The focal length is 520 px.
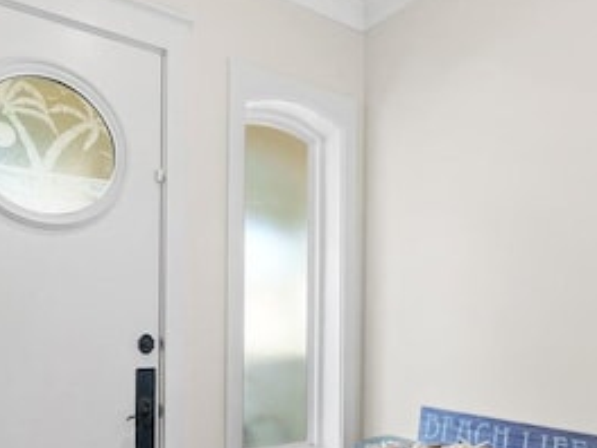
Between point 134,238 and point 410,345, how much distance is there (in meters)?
1.37

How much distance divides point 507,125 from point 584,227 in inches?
21.5

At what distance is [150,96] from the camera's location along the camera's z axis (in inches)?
90.2

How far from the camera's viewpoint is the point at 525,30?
2.27 m

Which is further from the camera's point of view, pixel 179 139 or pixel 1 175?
pixel 179 139

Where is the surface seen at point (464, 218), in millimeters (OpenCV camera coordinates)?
(717, 11, 2346)

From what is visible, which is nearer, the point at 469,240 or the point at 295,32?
the point at 469,240

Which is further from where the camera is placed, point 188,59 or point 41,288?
point 188,59

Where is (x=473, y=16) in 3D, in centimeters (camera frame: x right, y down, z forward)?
(74, -84, 250)

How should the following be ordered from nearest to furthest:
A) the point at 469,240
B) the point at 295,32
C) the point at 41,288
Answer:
the point at 41,288 → the point at 469,240 → the point at 295,32

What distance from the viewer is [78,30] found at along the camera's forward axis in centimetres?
217

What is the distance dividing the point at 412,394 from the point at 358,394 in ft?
1.16

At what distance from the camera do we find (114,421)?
6.37 ft

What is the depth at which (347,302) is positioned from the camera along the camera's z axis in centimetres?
270

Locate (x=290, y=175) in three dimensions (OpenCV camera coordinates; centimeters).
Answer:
(-5, -21, 283)

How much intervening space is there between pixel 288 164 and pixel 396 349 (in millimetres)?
1113

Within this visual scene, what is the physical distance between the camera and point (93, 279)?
79.0 inches

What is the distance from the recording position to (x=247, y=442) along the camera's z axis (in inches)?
95.3

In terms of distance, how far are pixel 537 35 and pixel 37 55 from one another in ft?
6.24

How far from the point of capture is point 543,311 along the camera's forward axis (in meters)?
1.98

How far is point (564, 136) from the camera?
2049 millimetres

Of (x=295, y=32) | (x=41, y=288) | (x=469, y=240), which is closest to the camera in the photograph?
(x=41, y=288)

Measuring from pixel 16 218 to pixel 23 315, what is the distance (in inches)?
14.0
